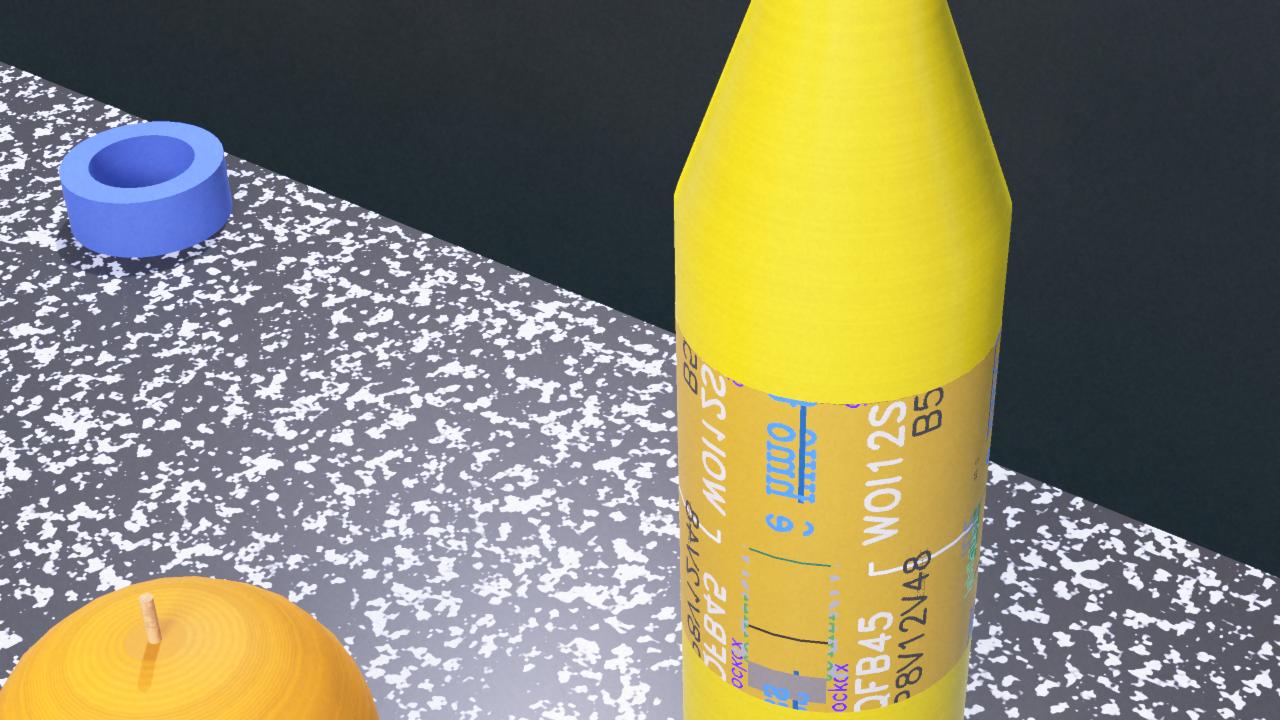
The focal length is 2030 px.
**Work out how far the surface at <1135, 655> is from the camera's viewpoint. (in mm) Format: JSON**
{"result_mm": 461}

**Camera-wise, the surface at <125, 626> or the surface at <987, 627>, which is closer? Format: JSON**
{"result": "surface at <125, 626>"}

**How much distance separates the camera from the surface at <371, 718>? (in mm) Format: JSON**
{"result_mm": 389}

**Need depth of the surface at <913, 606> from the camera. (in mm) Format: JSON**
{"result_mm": 382}

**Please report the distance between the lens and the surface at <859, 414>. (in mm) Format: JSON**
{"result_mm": 352}

